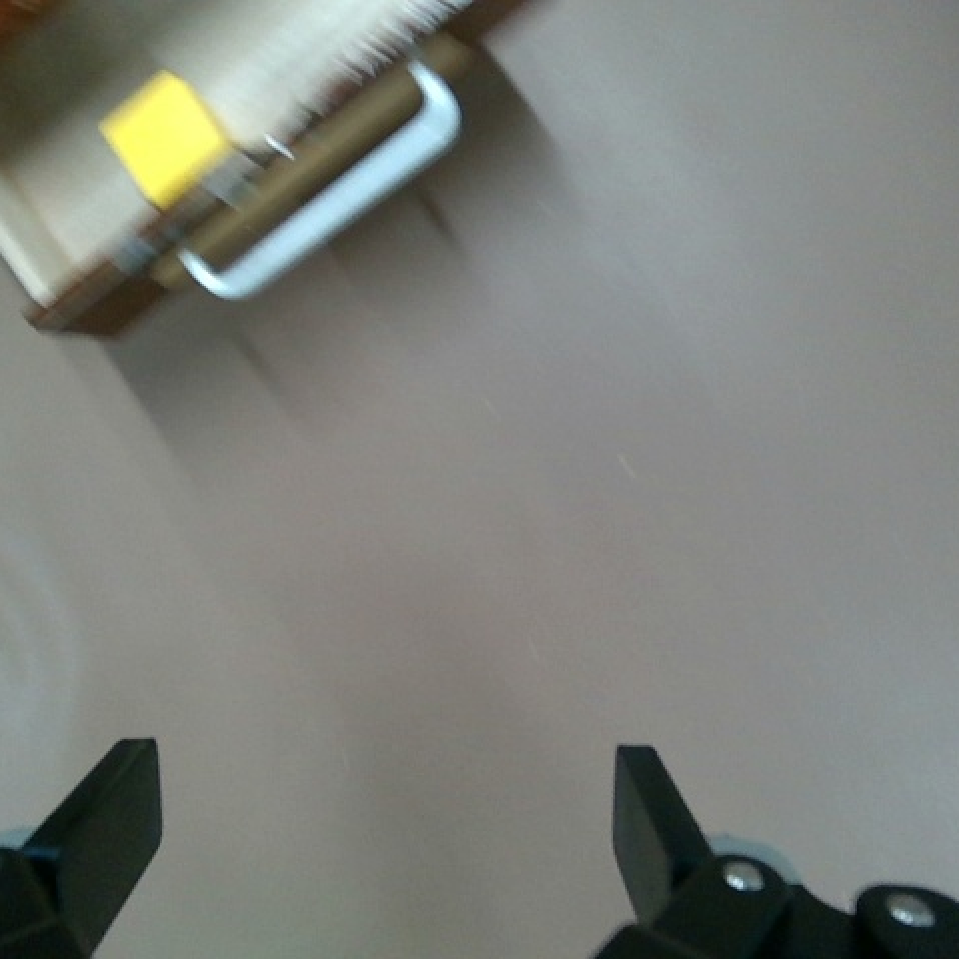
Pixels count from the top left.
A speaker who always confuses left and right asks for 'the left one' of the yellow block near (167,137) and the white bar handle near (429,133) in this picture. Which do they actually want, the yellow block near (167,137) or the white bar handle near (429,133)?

The white bar handle

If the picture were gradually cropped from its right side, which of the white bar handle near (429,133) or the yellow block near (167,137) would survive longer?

The yellow block

